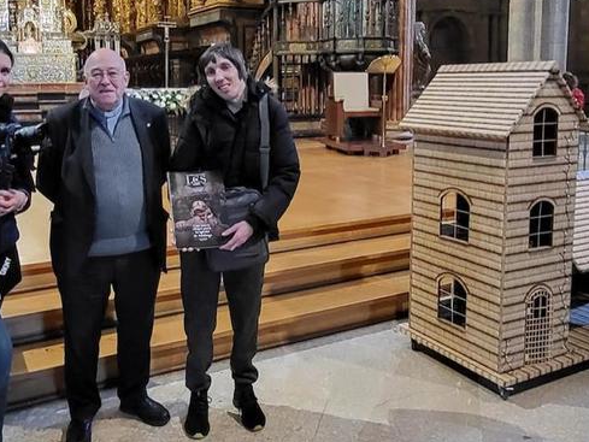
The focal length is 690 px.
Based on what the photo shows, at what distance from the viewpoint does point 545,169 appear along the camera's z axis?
3556mm

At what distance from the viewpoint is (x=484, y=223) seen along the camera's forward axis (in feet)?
11.7

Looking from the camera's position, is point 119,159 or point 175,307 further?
point 175,307

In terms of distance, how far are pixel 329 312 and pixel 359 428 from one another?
1.18 m

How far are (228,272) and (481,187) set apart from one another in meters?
1.38

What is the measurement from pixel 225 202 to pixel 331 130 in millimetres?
7874

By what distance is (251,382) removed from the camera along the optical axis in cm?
317

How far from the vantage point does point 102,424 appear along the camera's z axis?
311cm

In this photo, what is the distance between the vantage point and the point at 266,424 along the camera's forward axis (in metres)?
3.19

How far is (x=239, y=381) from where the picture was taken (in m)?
3.15

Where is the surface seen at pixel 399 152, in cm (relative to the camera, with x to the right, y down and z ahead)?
(152, -101, 1037)

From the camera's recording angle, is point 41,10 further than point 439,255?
Yes

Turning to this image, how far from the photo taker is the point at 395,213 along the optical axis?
5592mm

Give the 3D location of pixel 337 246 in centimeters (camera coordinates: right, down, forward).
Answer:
(31, 18, 508)

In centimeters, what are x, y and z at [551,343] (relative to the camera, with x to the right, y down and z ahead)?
(133, 64, 382)

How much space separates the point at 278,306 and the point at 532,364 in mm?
1449

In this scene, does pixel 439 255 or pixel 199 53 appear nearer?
pixel 439 255

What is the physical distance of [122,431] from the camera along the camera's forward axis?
306 centimetres

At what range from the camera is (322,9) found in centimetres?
1120

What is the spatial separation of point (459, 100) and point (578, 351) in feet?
4.95

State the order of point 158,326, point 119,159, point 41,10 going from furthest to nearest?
point 41,10 > point 158,326 > point 119,159

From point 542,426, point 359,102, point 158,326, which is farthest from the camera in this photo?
point 359,102

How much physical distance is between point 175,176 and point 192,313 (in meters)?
0.62
